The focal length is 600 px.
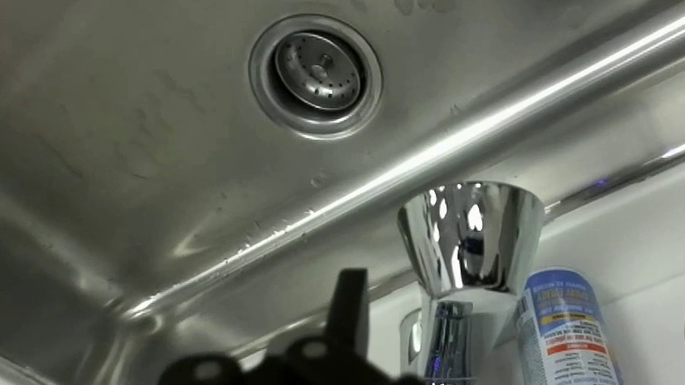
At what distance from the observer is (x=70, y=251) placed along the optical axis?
66.3 centimetres

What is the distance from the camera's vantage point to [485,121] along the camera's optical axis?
0.493m

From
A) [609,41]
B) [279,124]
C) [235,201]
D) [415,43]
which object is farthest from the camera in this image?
[235,201]

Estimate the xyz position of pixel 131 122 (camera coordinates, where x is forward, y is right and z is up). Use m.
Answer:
(0.570, -0.188, 0.062)

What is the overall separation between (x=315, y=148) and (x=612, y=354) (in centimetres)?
31.7

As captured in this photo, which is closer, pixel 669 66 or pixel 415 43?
pixel 669 66

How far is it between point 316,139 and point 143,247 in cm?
23.8

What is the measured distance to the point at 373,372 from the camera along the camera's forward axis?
0.340 ft

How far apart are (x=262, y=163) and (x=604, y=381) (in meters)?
0.361

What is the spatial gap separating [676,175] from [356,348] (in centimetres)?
34.3

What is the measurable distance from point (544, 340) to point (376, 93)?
0.254 metres

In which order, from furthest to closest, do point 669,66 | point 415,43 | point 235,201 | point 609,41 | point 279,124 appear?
1. point 235,201
2. point 279,124
3. point 415,43
4. point 609,41
5. point 669,66

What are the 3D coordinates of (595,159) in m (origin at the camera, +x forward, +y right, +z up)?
(0.418, 0.184, 0.025)

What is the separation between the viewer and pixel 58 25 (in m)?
0.517

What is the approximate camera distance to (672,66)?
1.375 feet

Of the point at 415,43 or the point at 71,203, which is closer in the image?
the point at 415,43

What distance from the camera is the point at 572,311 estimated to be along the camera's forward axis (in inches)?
16.56

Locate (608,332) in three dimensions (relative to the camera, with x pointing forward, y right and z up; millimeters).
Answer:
(454, 214, -113)

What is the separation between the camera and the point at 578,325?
0.412m

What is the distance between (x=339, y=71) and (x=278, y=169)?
0.394 ft

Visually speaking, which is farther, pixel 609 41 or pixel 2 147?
pixel 2 147

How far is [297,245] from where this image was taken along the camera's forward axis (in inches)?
23.12

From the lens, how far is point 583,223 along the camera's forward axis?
41.4 cm
